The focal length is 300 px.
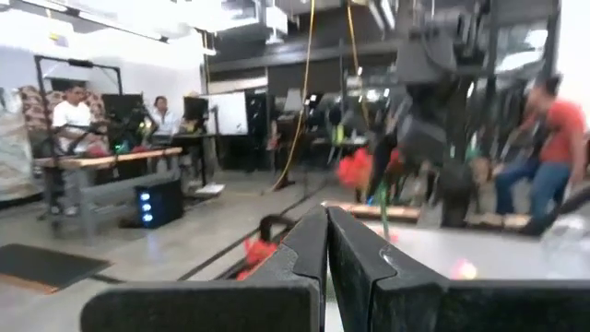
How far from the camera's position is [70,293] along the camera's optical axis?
2064 millimetres

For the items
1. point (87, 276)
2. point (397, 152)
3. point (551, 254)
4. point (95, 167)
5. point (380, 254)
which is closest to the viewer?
point (380, 254)

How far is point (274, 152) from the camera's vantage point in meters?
5.15

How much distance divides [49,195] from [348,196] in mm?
3460

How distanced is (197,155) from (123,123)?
1294 mm

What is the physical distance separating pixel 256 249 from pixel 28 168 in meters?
4.78

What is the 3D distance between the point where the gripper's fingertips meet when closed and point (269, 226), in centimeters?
67.1

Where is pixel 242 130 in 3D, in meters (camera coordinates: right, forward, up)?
(-0.994, 5.412, 0.696)

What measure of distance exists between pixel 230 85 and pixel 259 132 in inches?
41.08

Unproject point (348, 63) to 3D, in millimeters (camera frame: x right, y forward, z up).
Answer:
(796, 4643, 1647)

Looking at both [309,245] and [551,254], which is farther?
[551,254]

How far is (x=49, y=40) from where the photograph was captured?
12.181 ft

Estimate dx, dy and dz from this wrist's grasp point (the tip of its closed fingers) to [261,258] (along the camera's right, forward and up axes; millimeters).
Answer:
(-71, 392, -132)

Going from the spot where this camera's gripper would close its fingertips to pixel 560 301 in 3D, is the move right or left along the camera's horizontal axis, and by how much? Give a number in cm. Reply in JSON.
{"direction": "right", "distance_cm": 2.1}

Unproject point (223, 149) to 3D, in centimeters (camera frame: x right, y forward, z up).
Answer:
(-141.1, 568.1, 36.3)

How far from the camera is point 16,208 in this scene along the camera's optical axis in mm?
4238

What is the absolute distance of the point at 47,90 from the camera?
10.222ft

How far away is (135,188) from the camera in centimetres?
328.3

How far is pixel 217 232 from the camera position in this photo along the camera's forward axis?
10.262 ft

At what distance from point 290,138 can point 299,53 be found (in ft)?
4.63

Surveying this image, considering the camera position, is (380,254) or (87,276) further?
(87,276)

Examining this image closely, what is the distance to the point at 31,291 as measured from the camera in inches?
82.91

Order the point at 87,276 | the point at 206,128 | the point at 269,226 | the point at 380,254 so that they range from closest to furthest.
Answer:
1. the point at 380,254
2. the point at 269,226
3. the point at 87,276
4. the point at 206,128

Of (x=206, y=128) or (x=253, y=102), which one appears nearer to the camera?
(x=206, y=128)

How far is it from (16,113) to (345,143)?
4.38 m

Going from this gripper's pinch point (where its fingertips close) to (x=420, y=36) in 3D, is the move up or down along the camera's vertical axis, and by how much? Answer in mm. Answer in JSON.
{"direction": "up", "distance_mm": 170}

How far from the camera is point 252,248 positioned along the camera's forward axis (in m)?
0.51
